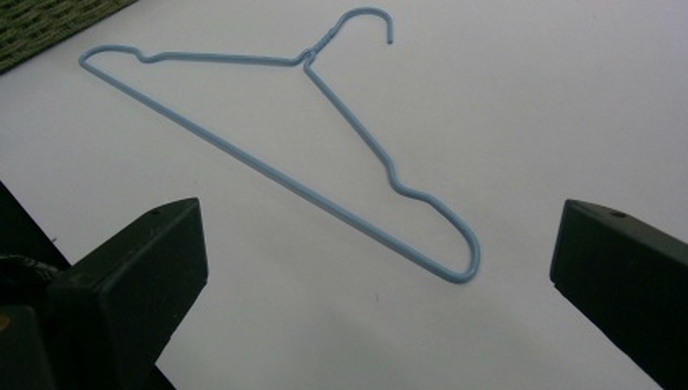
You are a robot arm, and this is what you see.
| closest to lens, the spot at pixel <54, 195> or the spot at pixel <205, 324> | The spot at pixel <205, 324>. |
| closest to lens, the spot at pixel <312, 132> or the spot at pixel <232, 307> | The spot at pixel <232, 307>. |
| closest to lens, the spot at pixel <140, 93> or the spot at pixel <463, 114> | The spot at pixel <463, 114>. |
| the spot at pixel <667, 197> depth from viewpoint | 21.1 cm. |
